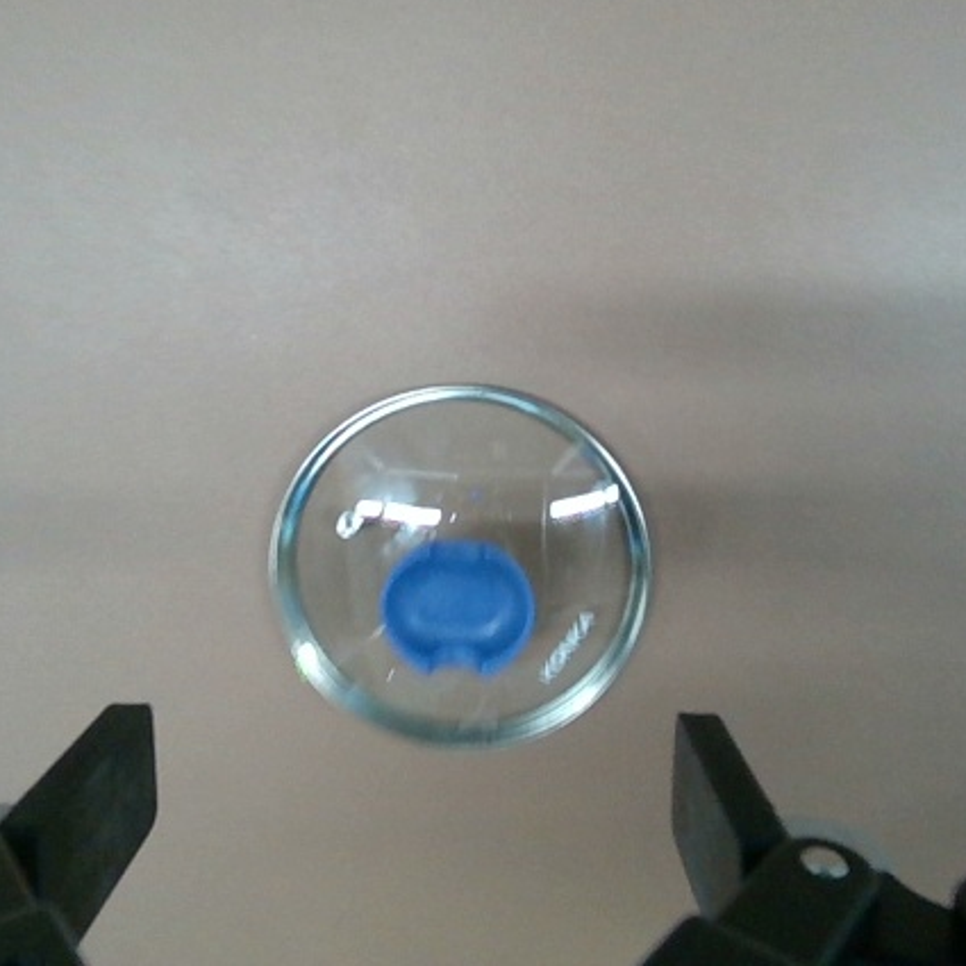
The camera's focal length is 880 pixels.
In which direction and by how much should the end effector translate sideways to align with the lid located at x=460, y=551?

0.6 centimetres right

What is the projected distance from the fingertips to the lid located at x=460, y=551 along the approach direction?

approximately 19.2 centimetres

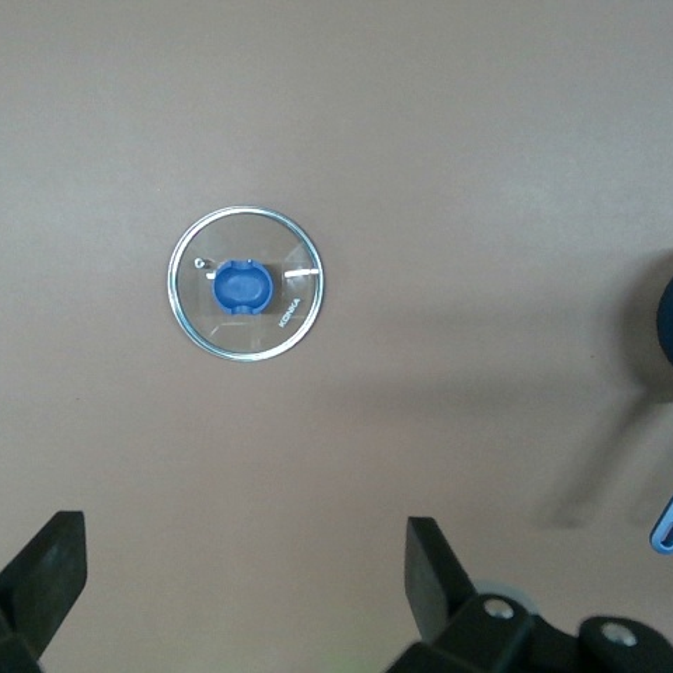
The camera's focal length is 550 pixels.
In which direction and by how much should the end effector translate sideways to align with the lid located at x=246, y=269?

2.6 centimetres left

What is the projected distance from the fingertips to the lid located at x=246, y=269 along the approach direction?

approximately 40.6 centimetres

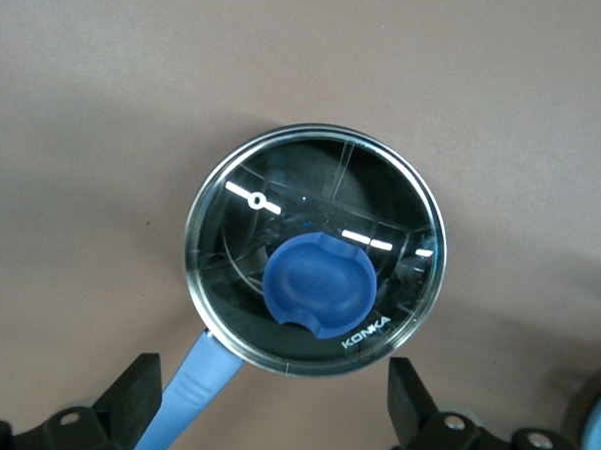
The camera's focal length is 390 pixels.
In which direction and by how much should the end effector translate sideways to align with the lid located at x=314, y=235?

1.8 centimetres right

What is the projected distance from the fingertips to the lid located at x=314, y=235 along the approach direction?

approximately 4.8 centimetres

